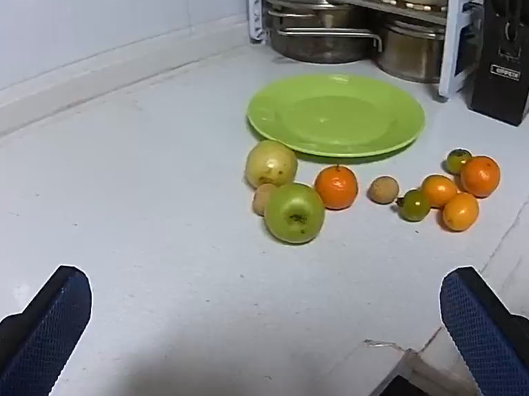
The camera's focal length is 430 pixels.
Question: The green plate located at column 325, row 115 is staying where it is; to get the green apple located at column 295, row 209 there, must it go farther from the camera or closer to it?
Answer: farther

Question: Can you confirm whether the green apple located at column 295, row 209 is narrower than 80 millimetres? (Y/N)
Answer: Y

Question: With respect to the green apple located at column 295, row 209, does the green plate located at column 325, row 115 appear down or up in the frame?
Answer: up

